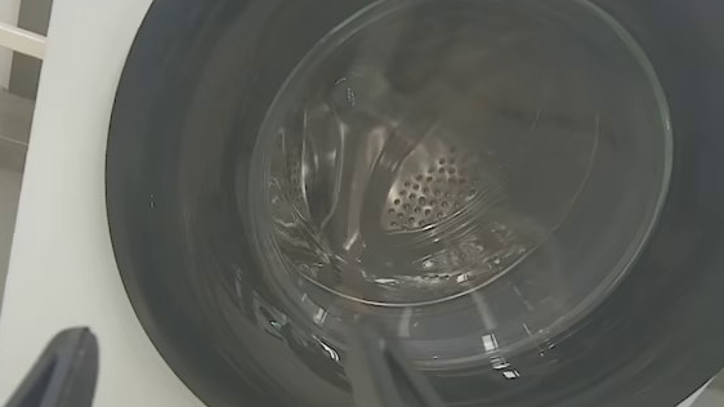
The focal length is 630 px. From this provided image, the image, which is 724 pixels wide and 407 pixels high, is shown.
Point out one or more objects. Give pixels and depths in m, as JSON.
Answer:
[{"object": "door", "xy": [177, 168], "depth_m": 0.390}]

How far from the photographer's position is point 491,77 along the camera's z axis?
0.47m

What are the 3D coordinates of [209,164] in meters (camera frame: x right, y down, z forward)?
(-0.098, -0.025, 0.405)

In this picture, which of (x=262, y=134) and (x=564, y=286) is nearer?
(x=262, y=134)

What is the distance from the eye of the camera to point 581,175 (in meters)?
0.50

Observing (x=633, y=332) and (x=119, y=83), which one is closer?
(x=119, y=83)

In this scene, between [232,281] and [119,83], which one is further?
[232,281]

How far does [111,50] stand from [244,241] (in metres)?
0.16

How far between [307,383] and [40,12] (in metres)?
0.86

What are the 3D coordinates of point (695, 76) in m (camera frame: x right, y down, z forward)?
(0.197, -0.076, 0.424)

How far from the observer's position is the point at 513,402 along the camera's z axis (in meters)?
0.51

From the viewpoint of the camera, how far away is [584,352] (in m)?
0.50

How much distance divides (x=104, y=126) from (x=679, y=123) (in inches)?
14.40

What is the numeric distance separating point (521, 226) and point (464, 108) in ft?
0.36

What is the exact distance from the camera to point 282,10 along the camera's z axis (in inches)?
14.58

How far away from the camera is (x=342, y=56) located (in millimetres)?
431

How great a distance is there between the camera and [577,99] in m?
0.47

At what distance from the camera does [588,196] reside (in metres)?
0.50
